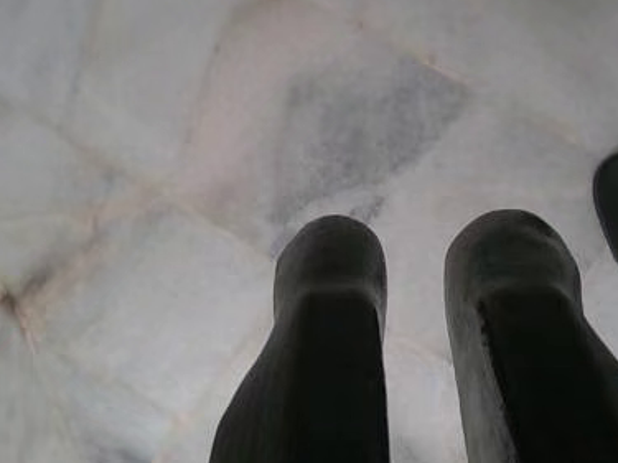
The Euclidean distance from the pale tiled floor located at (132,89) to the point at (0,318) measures 31.9 centimeters.
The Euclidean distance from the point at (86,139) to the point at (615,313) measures 55.3 centimeters.
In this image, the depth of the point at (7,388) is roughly 81.3 centimeters.
